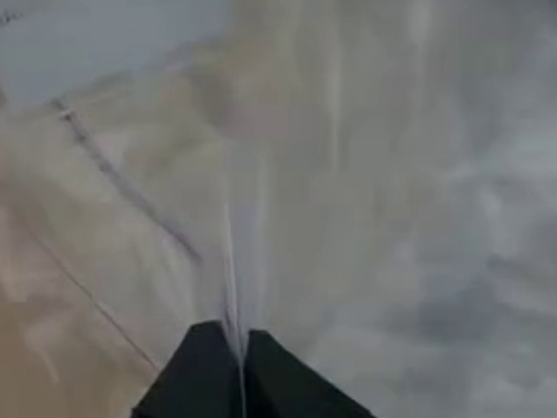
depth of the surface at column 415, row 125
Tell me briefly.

Looks like 0.201 metres.

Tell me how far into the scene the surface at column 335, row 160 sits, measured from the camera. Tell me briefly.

Its depth is about 0.193 metres.

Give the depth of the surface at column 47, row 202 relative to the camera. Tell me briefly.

I'd estimate 0.177 metres.

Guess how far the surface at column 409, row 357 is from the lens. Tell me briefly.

It's 0.167 metres away.

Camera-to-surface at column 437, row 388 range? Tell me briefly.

0.165 metres, roughly.

